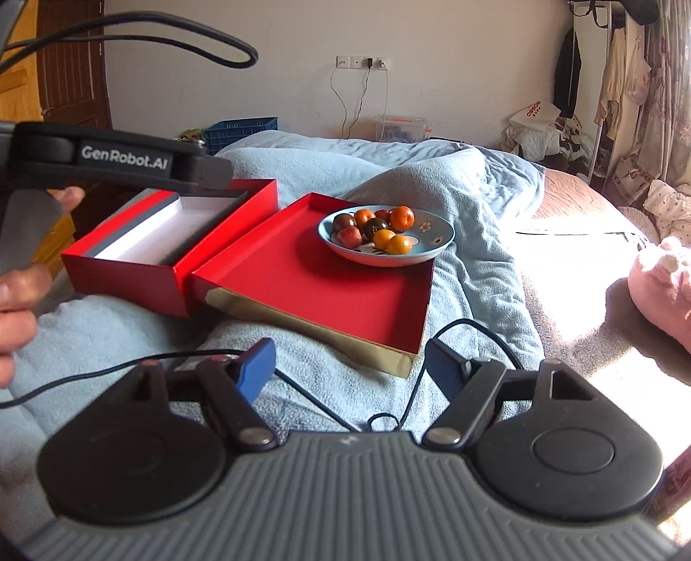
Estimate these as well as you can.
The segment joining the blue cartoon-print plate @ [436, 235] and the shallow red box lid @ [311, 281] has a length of 21 cm.
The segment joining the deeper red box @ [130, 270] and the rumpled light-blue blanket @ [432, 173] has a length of 48 cm.
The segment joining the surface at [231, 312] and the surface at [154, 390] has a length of 24 cm.
